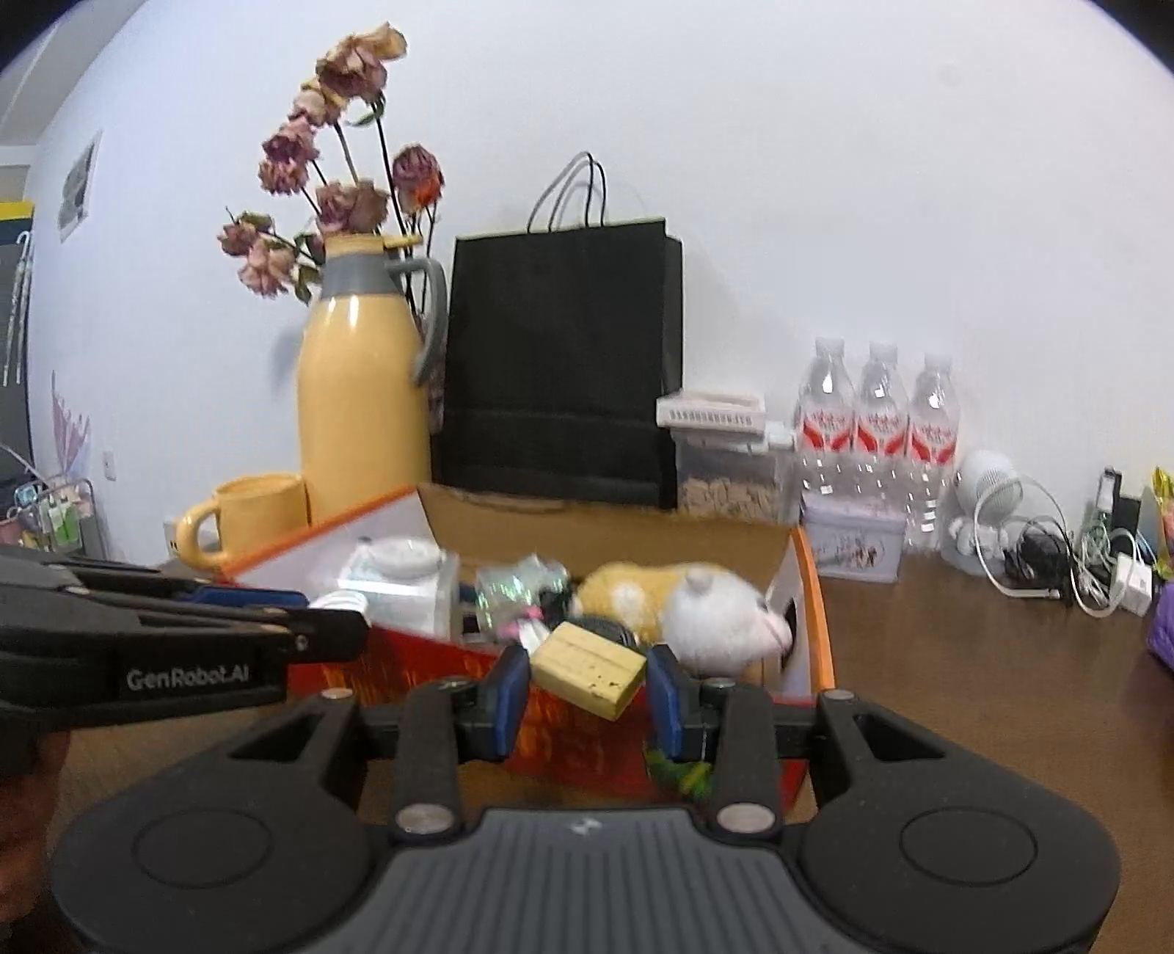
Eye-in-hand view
Input: Reading the photo as a north-up map, which of the plush toy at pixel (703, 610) or the white bottle at pixel (825, 398) would you reach first when walking in from its southern edge? Format: JSON
Output: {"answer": "the plush toy"}
Input: Suppose the white bottle at pixel (825, 398) got nudged directly toward the pale yellow block at pixel (580, 667). Would it move to the left or right in the image? Format: JSON
Output: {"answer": "left"}
Input: If you cropped rows off the top of the photo one at a time, which of the plush toy or the white bottle at pixel (825, 398) would disappear first? Format: JSON
Output: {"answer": "the white bottle"}
